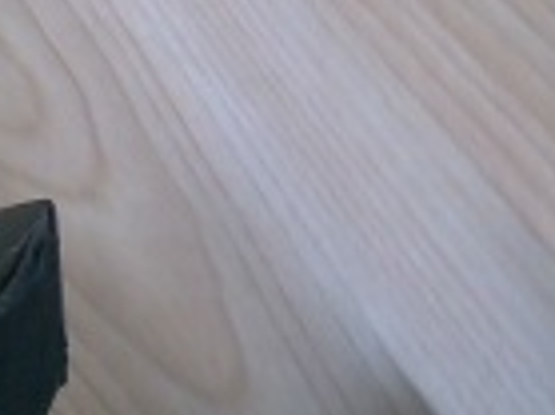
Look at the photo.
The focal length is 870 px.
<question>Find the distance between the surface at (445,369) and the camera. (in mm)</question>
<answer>131 millimeters.</answer>
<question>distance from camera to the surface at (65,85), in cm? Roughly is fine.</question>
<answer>14 centimeters.</answer>
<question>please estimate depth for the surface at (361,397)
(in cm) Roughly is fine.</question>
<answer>13 centimeters.</answer>
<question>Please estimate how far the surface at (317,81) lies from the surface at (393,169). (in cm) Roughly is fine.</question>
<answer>2 centimeters.</answer>
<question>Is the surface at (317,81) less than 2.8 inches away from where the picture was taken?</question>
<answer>No.</answer>
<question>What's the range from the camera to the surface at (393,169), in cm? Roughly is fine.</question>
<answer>14 centimeters.</answer>
